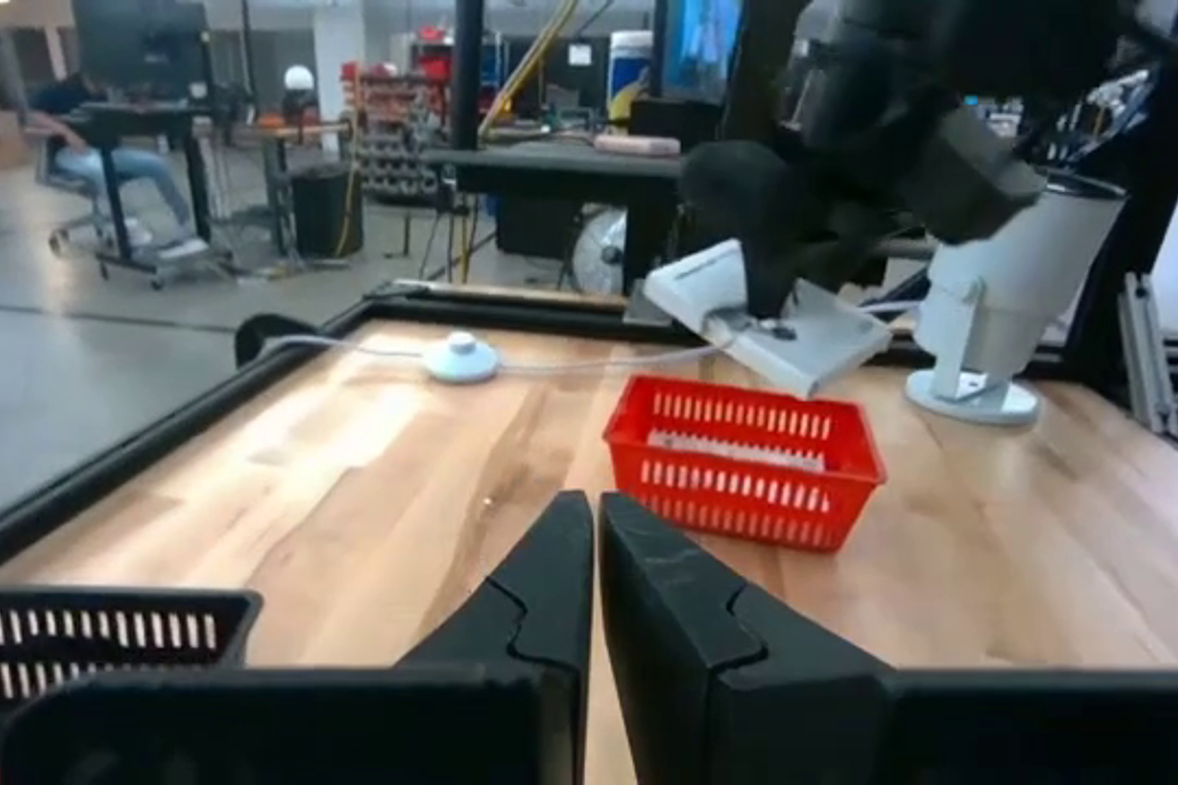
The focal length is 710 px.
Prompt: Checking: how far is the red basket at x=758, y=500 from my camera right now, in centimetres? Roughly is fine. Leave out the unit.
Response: 41

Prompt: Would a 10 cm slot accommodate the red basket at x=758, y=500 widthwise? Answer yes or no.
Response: No.

